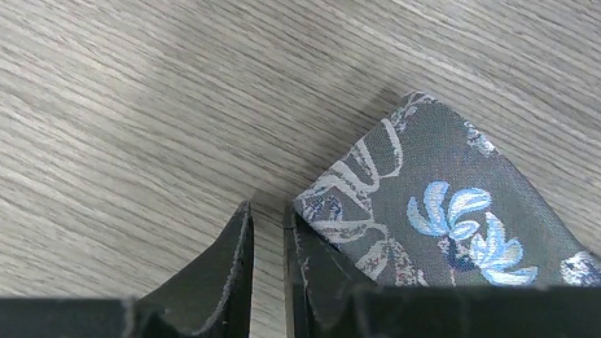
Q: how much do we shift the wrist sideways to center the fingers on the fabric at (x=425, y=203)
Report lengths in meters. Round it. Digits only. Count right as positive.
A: +0.04
